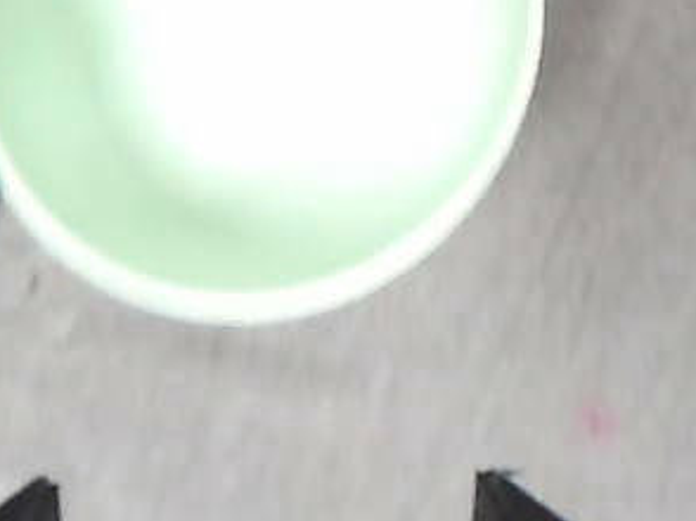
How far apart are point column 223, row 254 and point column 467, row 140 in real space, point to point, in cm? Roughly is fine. Approximately 7 cm.
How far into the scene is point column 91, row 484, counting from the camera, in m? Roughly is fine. Approximately 0.30 m.
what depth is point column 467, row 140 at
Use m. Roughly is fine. Approximately 0.26 m.
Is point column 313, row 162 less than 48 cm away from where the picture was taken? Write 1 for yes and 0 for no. 1
